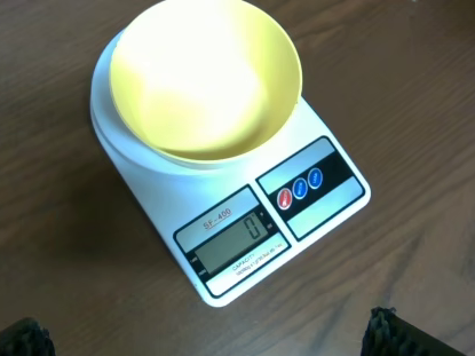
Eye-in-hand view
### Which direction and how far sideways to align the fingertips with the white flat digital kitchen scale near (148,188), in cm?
4.3 cm left

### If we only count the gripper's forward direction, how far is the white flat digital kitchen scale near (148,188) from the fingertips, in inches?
roughly 7.0 in

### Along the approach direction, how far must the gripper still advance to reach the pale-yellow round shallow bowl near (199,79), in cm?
roughly 21.8 cm

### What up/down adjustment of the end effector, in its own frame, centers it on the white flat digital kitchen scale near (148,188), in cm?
3.5 cm down

